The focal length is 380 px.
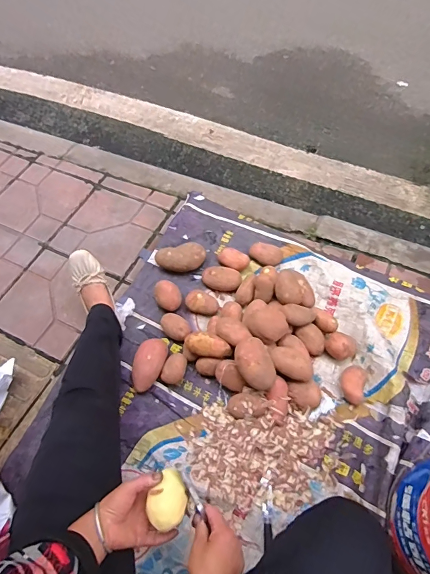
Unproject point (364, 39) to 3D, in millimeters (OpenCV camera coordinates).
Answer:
(682, -1126, 1820)

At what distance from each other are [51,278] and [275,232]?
0.717 metres

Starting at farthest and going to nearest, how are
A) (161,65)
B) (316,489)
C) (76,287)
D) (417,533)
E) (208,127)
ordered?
1. (161,65)
2. (208,127)
3. (76,287)
4. (316,489)
5. (417,533)

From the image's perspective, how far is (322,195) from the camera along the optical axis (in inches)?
54.75

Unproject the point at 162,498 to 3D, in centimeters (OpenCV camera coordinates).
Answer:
(-7.8, 31.5, 55.5)

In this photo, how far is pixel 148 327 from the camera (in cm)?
107.0

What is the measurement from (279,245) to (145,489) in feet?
2.741

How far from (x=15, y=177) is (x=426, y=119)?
158.8 cm

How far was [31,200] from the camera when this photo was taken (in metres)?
1.322

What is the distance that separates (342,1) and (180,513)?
235.4 centimetres

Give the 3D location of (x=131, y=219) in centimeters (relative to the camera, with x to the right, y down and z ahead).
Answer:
(-28.3, -22.6, 128.6)

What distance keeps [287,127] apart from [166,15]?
99.3 cm

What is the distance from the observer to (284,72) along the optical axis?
172.7cm

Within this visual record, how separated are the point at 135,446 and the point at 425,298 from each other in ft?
2.833

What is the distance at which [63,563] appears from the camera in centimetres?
44.2

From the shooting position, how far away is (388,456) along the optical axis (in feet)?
2.765

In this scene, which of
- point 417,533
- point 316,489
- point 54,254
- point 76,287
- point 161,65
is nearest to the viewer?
point 417,533

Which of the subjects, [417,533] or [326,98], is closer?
[417,533]

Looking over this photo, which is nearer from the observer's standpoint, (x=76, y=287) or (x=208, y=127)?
(x=76, y=287)

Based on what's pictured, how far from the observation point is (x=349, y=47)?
70.59 inches

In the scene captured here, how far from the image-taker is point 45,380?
1002mm

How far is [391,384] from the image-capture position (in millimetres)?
933

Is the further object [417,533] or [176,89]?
[176,89]
